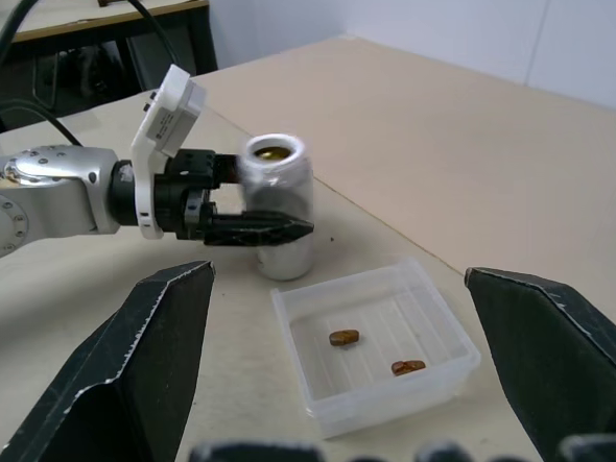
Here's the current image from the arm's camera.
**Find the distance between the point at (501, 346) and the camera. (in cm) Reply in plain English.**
The camera sees the point at (501, 346) at a depth of 8.8 cm.

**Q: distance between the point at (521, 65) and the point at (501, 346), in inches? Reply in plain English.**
In the real scene, the point at (521, 65) and the point at (501, 346) are separated by 25.3 in, point to point.

